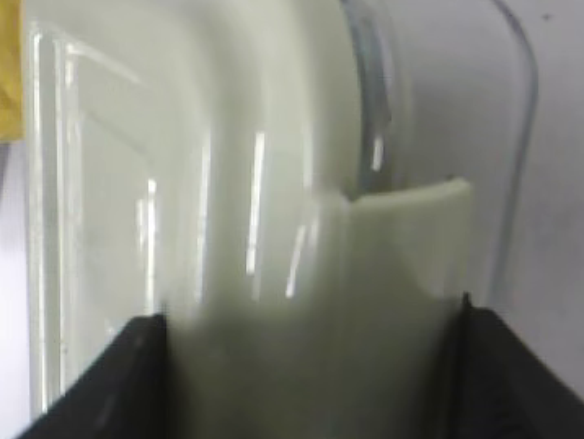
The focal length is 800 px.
Camera distance of pixel (351, 46)? Tell me briefly. Answer: Looks like 8.8 cm.
I want the one farther from the camera, pixel (57, 4) or pixel (486, 341). Tell me briefly. Answer: That would be pixel (57, 4).
Can you tell how much farther the camera is from pixel (490, 217) than from pixel (345, 345)? Tell me briefly. Answer: by 6.5 cm
What's the straight distance from pixel (371, 412) over to pixel (141, 379)? Tell me briefly. Answer: 2.8 cm
Distance from pixel (57, 4) to pixel (345, 345)? Tell me briefly. Answer: Straight line: 7.0 cm.
depth of pixel (141, 379)
Tell me briefly. Answer: The camera is 9.6 cm from pixel (141, 379).
Estimate the distance between the camera and pixel (371, 412). Tell me briefly. Answer: 9.8 cm.
